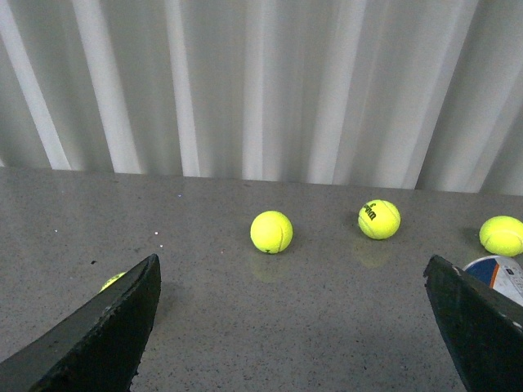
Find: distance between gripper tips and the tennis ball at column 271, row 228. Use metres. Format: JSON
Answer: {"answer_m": 0.396}
